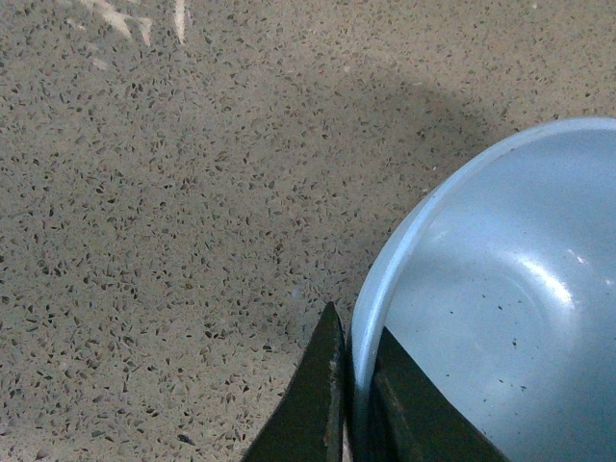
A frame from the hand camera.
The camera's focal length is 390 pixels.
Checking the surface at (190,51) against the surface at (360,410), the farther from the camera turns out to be the surface at (190,51).
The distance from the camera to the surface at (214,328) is 14.4 cm.
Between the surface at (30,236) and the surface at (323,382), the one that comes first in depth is the surface at (323,382).
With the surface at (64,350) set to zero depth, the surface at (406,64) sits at 4.9 cm.
